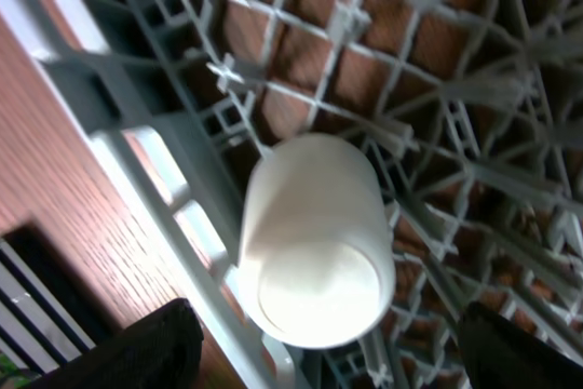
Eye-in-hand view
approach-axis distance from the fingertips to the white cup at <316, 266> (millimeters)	28
